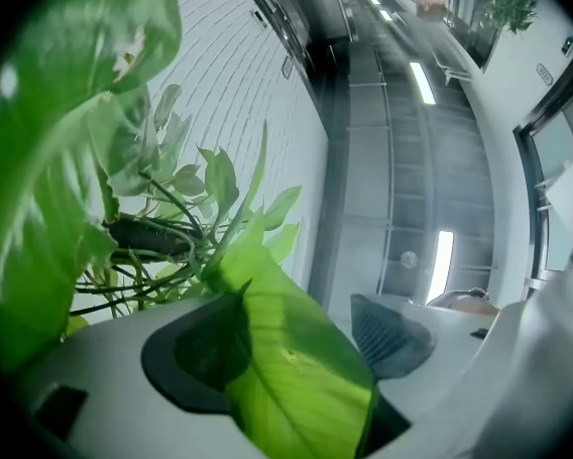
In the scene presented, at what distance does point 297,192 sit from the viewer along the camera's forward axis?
1.350 feet

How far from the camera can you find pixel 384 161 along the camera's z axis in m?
1.617

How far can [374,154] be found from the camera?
167.8cm

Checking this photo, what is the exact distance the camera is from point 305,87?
1273 mm

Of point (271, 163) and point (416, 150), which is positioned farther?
point (416, 150)

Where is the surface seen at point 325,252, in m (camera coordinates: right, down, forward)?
(0.575, 0.350, 2.213)

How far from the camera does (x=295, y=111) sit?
1.194 meters

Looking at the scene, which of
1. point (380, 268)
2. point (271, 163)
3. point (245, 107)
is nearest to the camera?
point (245, 107)

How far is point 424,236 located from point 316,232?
150.2 centimetres

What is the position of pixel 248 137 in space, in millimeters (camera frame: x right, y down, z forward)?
(-231, -546, 813)

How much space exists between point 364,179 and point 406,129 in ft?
4.247

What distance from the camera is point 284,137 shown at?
1.133m

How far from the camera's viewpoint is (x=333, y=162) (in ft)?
7.330

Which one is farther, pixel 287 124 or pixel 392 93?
pixel 392 93

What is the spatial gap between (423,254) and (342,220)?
3.950ft

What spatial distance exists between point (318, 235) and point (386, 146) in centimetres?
158.4

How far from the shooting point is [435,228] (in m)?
1.513

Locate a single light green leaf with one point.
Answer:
(287, 368)
